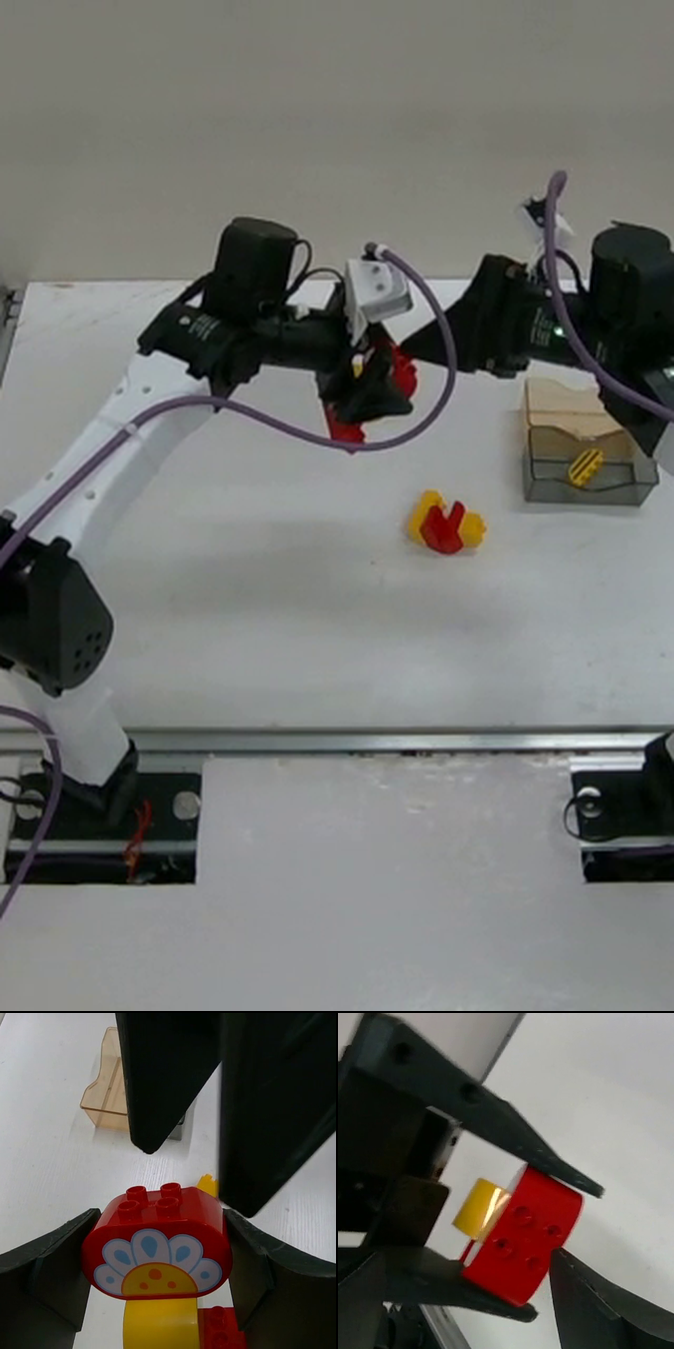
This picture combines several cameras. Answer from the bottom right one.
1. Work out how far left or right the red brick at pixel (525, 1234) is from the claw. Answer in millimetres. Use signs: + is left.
-25
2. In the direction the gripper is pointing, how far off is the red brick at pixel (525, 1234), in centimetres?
2.1
